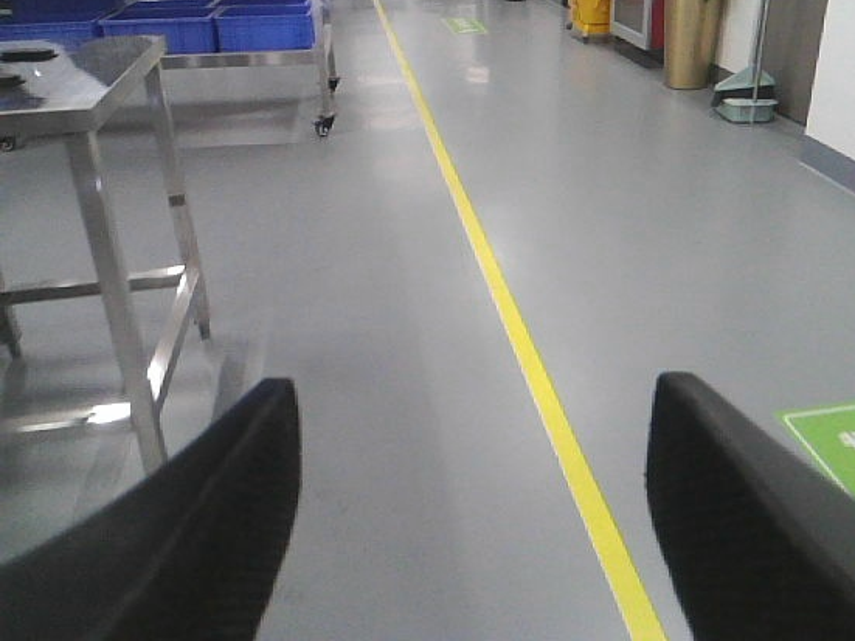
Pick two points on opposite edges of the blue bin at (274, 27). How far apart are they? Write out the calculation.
Physical size ≈ 40.8 cm
Endpoints: (218, 27), (312, 27)
Size in the image = 312 - 218 = 94 px
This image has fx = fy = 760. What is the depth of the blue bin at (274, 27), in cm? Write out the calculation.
Depth = focal length × physical size / size in the image = 760 × 40.8 / 94 = 329.9 cm
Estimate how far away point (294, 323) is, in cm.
205.7
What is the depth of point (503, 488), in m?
1.497
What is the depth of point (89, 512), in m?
1.453
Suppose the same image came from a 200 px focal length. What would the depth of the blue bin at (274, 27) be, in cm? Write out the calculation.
Depth = focal length × physical size / size in the image = 200 × 40.8 / 94 = 86.8 cm
